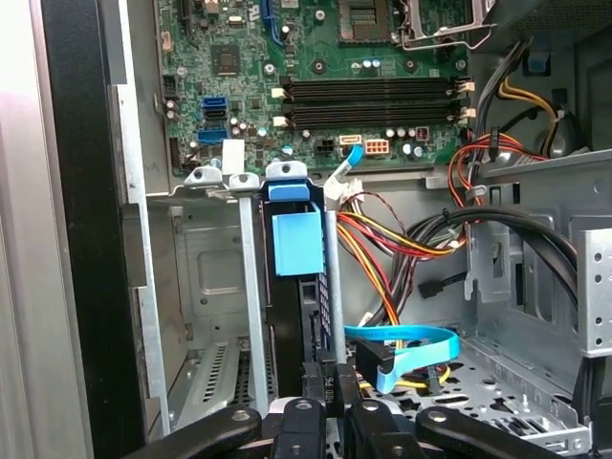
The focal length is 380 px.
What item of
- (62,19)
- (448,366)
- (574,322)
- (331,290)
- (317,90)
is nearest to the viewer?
(62,19)

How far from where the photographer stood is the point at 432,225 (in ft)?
0.904

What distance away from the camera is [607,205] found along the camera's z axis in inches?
7.64

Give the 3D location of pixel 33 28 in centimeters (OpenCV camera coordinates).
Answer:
(-20.8, -15.8, 28.7)

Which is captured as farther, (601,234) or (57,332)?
(57,332)

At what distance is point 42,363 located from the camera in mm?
301

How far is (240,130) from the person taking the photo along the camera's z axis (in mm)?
287

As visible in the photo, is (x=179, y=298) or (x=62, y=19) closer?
(x=62, y=19)

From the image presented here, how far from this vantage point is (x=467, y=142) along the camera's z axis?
12.20 inches

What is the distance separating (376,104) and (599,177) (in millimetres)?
158

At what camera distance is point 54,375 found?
0.993ft

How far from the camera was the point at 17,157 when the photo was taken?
0.948 feet

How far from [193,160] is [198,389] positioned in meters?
0.164

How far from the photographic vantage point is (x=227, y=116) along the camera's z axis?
0.286 meters

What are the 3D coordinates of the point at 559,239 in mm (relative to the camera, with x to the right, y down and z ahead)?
(147, 3, 217)

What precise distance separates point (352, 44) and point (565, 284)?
22.6 cm

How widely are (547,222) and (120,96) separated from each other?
243 mm

